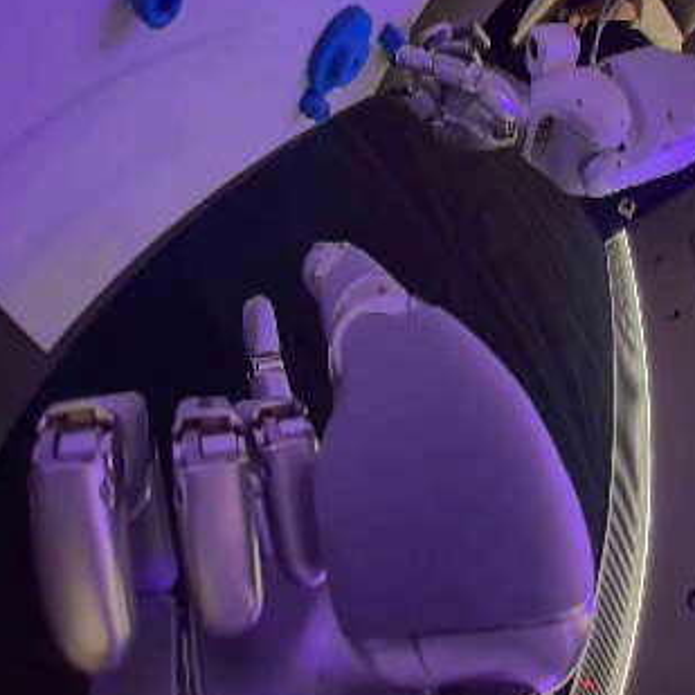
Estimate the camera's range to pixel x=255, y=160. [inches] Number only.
9.1
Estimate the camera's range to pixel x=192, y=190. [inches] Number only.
7.1
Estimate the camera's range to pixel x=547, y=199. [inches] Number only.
58.4
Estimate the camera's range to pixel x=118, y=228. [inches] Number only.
5.3
